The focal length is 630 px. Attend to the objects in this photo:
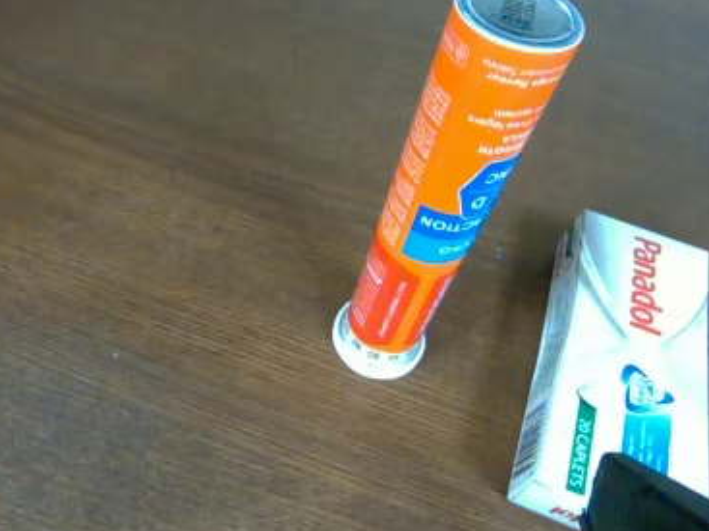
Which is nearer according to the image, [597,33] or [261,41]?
[261,41]

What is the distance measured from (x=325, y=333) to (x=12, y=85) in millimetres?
198

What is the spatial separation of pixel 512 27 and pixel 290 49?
0.230m

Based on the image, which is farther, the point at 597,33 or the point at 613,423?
the point at 597,33

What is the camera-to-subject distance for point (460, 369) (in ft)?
0.793

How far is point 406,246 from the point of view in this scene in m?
0.180

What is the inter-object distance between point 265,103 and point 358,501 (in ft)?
0.647

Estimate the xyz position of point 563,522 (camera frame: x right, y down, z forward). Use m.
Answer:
(0.066, 0.082, 0.206)

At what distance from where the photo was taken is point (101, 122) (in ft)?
0.936

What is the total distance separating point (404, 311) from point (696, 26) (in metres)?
0.349

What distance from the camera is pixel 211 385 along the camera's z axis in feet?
0.716

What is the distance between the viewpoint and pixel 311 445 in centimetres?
21.3

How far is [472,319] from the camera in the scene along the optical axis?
0.256m

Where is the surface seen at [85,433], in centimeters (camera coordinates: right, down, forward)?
(-8.9, 5.6, 19.9)

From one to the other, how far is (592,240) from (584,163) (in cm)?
8.5

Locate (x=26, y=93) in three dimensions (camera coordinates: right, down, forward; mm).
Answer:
(-159, -83, 288)

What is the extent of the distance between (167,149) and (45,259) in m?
0.077

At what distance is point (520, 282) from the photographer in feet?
0.895

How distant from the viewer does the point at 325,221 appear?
10.76 inches

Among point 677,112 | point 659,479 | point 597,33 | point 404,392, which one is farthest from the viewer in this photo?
point 597,33

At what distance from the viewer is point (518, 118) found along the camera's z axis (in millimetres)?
142

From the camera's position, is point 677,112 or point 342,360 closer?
point 342,360

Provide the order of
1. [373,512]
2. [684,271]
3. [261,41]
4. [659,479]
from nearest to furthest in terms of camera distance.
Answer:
[659,479] < [373,512] < [684,271] < [261,41]
